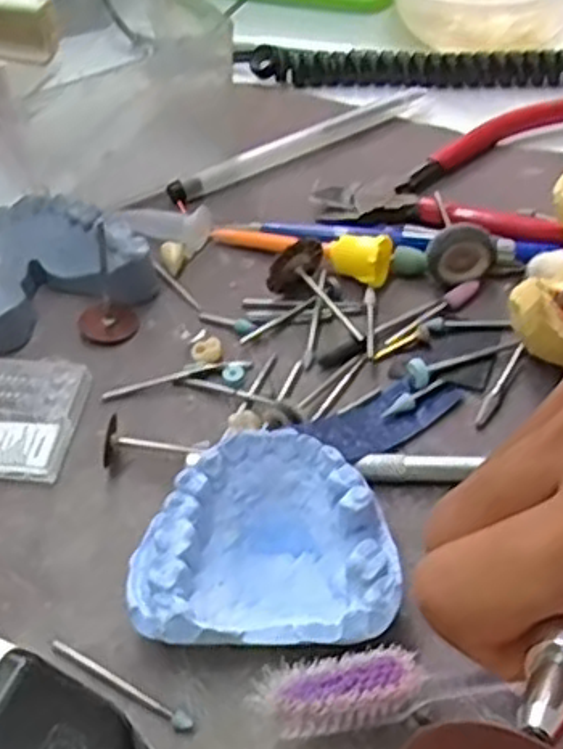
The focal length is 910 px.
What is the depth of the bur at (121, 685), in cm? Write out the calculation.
Edge pixels: (54, 640), (193, 731)
Actual size ≈ 4.4 cm
Apparent size = sqrt((193 - 54)^2 + (731 - 640)^2) = 166 px
Depth = focal length * actual size / apparent size = 910 * 4.4 / 166 = 24.1 cm
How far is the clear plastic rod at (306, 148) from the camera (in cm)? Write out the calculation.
Edge pixels: (169, 198), (423, 93)
Actual size ≈ 11.7 cm
Apparent size = sqrt((423 - 169)^2 + (198 - 93)^2) = 275 px
Depth = focal length * actual size / apparent size = 910 * 11.7 / 275 = 38.7 cm
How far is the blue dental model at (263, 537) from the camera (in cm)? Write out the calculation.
Edge pixels: (126, 574), (402, 573)
Actual size ≈ 7.5 cm
Apparent size = sqrt((402 - 126)^2 + (574 - 573)^2) = 276 px
Depth = focal length * actual size / apparent size = 910 * 7.5 / 276 = 24.7 cm
